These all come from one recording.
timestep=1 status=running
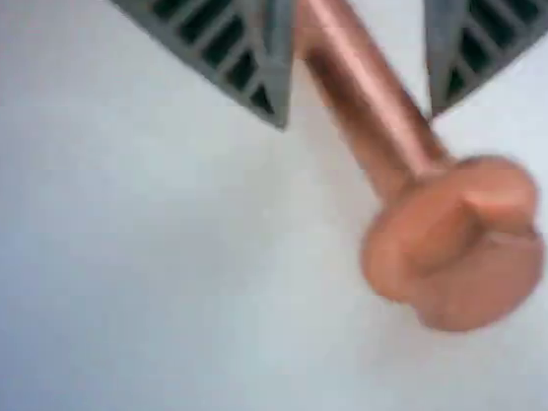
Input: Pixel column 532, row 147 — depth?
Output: 11.4 cm
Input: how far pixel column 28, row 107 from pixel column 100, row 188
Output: 3.1 cm
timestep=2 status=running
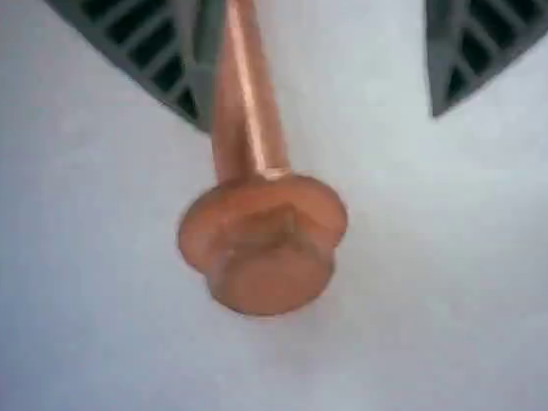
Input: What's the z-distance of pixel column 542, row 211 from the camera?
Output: 14.5 cm
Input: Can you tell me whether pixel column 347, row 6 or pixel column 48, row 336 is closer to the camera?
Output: Pixel column 347, row 6
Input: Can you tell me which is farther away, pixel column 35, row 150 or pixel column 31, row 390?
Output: Pixel column 31, row 390
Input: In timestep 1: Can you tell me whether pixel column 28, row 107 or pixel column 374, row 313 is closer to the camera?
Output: Pixel column 28, row 107
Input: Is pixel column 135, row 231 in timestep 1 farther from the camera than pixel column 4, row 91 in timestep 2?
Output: Yes
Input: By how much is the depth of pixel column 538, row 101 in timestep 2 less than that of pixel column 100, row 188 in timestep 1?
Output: 2.1 cm
